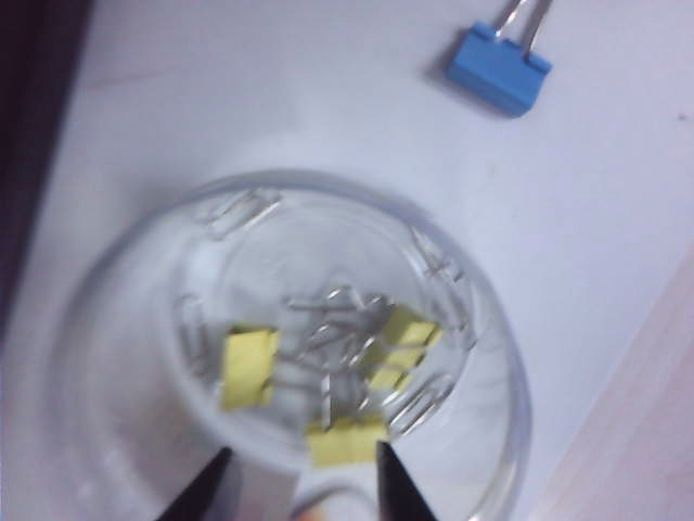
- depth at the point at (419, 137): 5.7 inches
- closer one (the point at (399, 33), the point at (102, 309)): the point at (399, 33)
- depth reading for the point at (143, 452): 6.7 inches
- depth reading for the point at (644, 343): 6.1 inches
